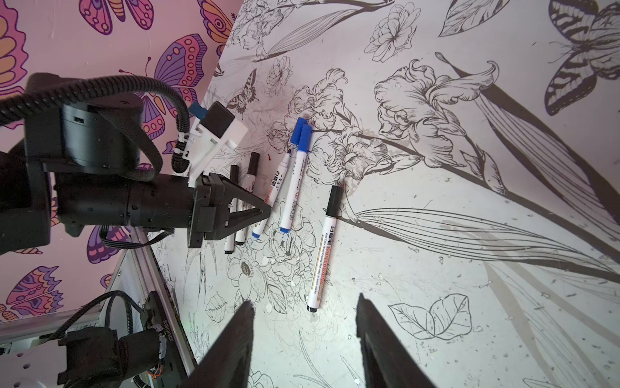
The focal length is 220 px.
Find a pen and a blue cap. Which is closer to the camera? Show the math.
Pen: pixel (315, 293), depth ≈ 24.7 cm
Blue cap: pixel (302, 120), depth ≈ 29.9 cm
Comparison: 24.7 < 29.9
Closer to the camera: pen
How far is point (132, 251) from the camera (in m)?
0.575
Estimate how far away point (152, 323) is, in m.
0.441
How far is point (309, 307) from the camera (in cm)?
25.0
